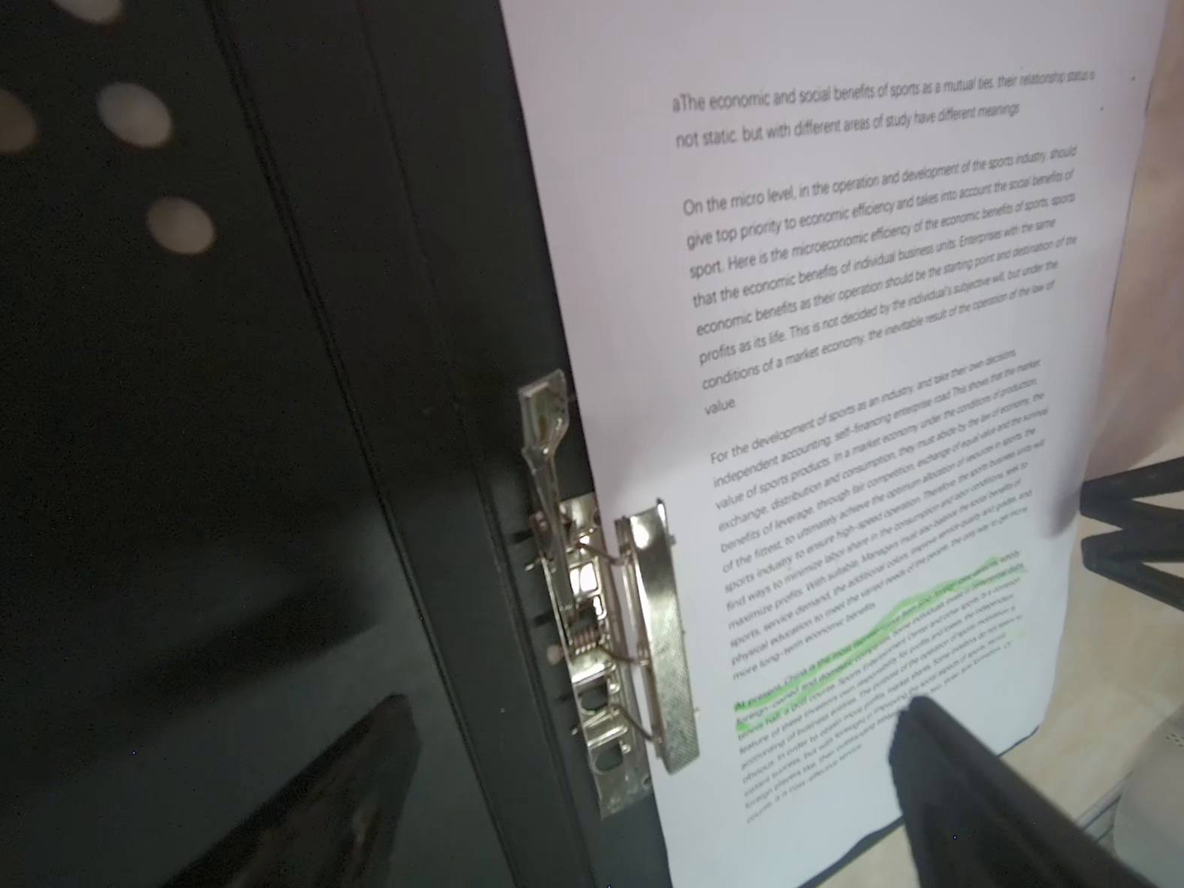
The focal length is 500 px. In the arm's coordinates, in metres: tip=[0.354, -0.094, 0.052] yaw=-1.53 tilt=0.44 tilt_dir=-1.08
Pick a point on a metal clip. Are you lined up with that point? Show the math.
Metal clip: pixel (590, 596)
Going straight down, the gripper lands at: (590, 612)
Error right in the picture: about 0.000 m
Error up in the picture: about 0.004 m
Picture right, in the arm's axes = (cos(yaw), sin(yaw)) = (cos(-1.53), sin(-1.53)) = (0.041, -0.999)
Picture up, in the arm's axes = (-sin(yaw), cos(yaw)) = (0.999, 0.041)
Move = error right * picture right + error up * picture up = 0.000 * (0.041, -0.999) + 0.004 * (0.999, 0.041) = (0.004, 0.000) m
Goal = tip + move = (0.354, -0.094) + (0.004, 0.000) = (0.358, -0.094) m
Length of the move = sqrt(0.004^2 + 0.000^2) = 0.004 m
Lined up (within 0.02 m)? 0.004 < 0.02, so yes
